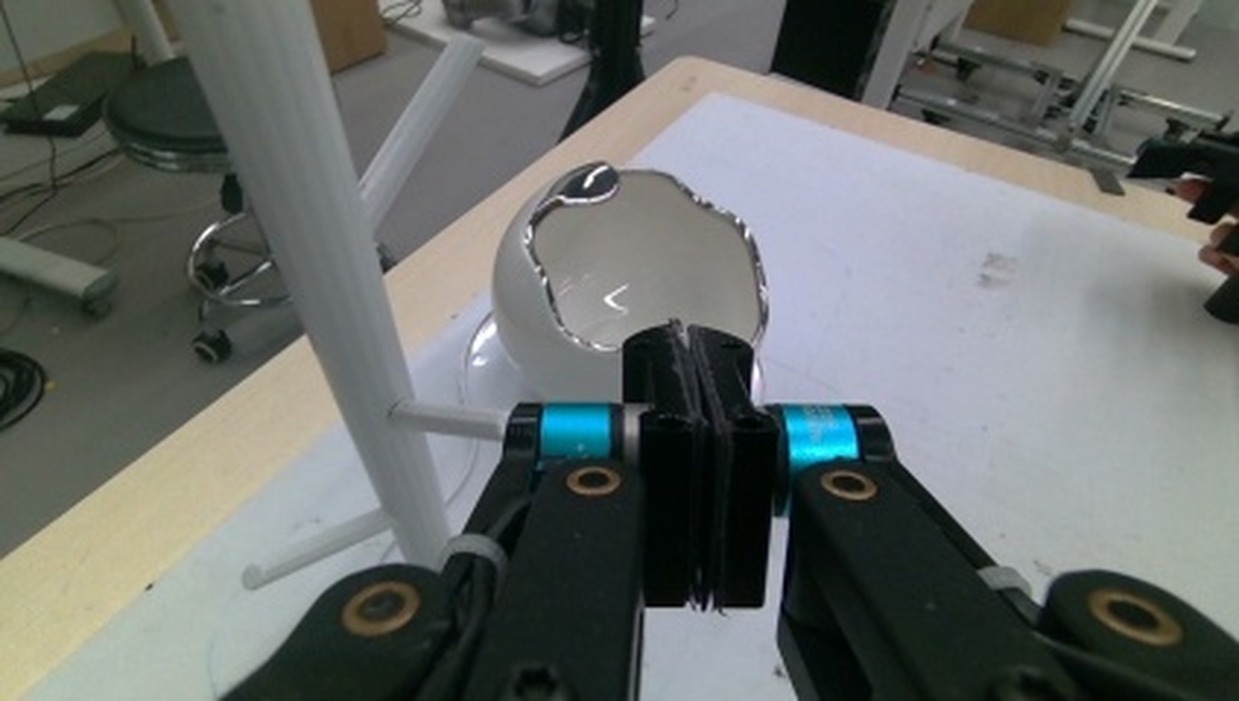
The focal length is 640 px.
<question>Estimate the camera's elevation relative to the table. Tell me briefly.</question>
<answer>The camera is at 278 millimetres.</answer>
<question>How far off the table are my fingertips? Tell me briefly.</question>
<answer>I'd estimate 190 millimetres.</answer>
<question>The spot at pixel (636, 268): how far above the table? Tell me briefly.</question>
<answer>Its height is 56 millimetres.</answer>
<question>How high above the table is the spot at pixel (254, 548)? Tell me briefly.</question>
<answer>It's 0 millimetres up.</answer>
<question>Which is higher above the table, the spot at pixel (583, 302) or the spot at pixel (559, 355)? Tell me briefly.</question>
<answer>It's the spot at pixel (559, 355).</answer>
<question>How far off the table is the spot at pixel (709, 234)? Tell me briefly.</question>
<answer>Its height is 78 millimetres.</answer>
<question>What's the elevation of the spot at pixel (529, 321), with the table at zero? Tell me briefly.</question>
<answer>Its height is 90 millimetres.</answer>
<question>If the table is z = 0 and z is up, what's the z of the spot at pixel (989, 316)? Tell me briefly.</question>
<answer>Its height is 0 millimetres.</answer>
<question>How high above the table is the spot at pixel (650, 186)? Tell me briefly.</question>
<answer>It's 98 millimetres up.</answer>
